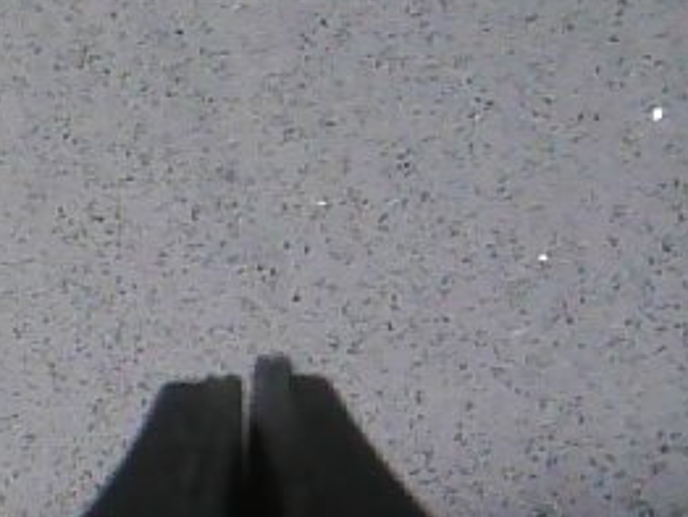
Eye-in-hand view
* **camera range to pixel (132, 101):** 47.1 centimetres
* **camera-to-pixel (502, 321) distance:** 40.7 centimetres
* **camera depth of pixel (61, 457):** 41.5 centimetres
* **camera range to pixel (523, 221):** 42.0 centimetres
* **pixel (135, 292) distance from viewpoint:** 43.6 centimetres
